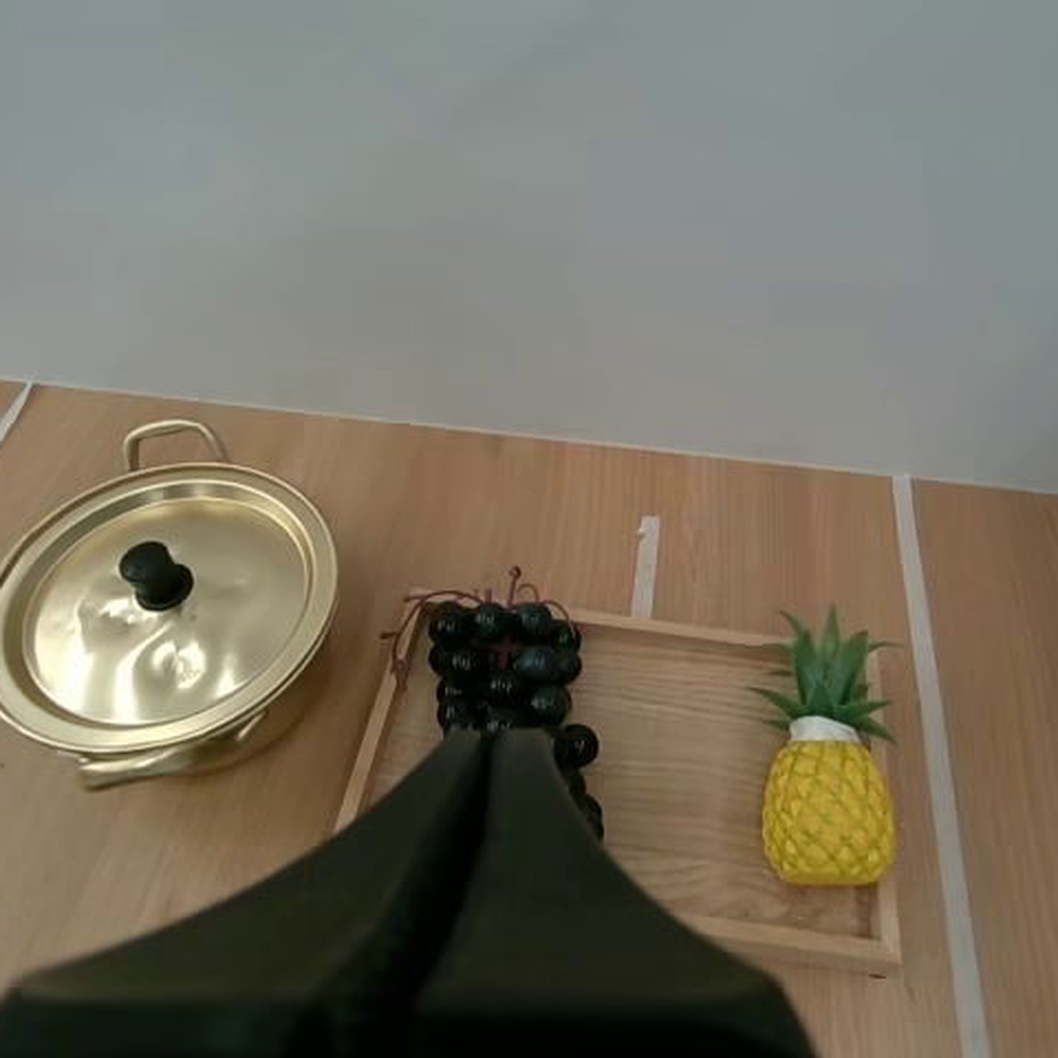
If the photo were read like a map with north at the top, which of the pineapple seen at [829, 816] or the lid seen at [168, 600] would be further south? The pineapple
If the lid seen at [168, 600] drifted to the left in the image, would it gain clearance from the pineapple seen at [829, 816]? Yes
A horizontal scan of the image sees the pineapple seen at [829, 816] before the lid seen at [168, 600]. At which edge, left or right, does the scan finish? Left
